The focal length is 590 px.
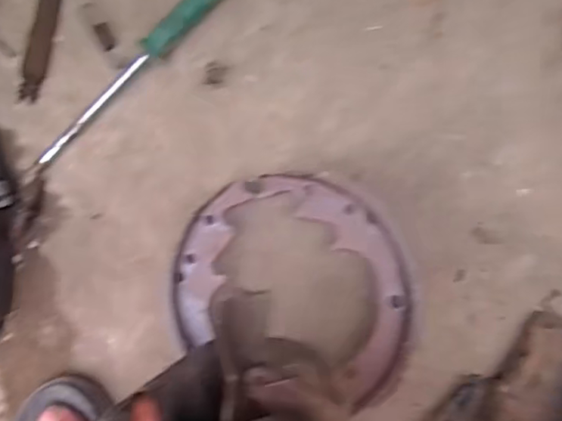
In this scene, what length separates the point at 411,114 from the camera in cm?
51.6

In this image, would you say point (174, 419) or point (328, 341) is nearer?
point (174, 419)

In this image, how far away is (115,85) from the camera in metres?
0.51

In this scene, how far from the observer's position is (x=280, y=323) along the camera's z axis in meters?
0.50

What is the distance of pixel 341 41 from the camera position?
52.0cm

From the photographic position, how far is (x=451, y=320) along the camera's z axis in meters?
0.50

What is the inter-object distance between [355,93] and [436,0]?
0.10m

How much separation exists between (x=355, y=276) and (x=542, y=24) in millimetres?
259

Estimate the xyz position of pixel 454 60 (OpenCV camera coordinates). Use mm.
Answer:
(144, -127, 514)

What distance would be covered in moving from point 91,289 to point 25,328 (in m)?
0.08

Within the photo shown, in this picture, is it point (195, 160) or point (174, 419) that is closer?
point (174, 419)

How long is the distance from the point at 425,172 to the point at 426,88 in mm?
74

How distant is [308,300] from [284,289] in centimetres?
2.2

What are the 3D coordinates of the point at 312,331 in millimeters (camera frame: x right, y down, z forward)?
(25, 102, 503)

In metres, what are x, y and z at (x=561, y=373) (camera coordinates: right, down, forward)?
(0.217, 0.128, 0.487)

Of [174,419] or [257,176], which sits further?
[257,176]

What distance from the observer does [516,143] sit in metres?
0.51

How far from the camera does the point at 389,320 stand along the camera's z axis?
0.47m

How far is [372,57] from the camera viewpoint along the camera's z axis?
51.9cm

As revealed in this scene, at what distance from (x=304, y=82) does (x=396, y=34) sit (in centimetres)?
8.9

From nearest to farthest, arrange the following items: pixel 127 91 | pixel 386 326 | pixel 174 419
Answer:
pixel 174 419 → pixel 386 326 → pixel 127 91

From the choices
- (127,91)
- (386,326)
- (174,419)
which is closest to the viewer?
(174,419)

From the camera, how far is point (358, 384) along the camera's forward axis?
0.47 metres
